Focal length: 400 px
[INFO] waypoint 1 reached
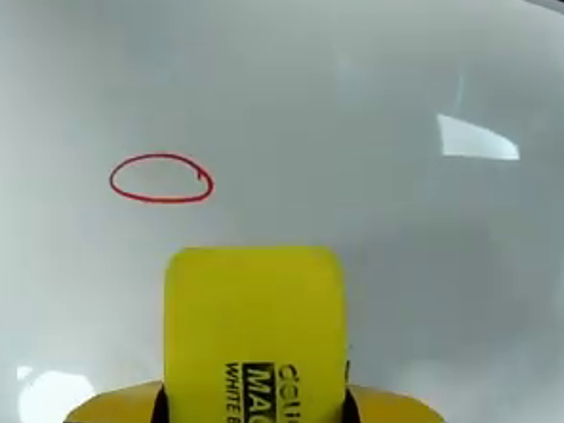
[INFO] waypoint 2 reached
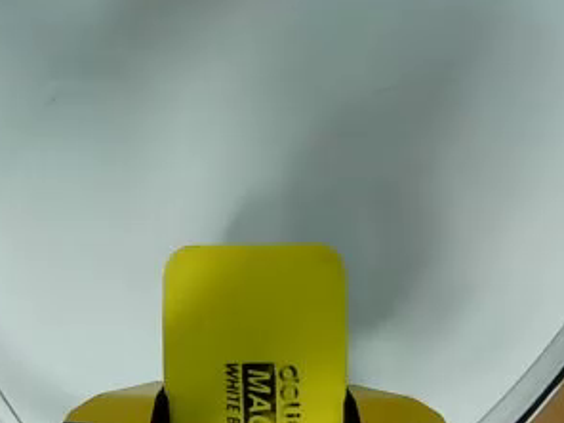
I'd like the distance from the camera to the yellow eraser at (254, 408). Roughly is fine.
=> 9 cm.
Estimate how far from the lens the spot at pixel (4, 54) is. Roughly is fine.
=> 18 cm.
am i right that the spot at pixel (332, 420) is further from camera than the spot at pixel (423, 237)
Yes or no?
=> No.
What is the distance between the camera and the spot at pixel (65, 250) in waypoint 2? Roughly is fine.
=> 17 cm.
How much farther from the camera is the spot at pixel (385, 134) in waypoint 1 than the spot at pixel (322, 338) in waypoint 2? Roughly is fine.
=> 8 cm.
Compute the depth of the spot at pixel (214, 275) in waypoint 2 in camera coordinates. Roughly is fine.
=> 10 cm.
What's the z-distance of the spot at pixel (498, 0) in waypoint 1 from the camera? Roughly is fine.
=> 21 cm.
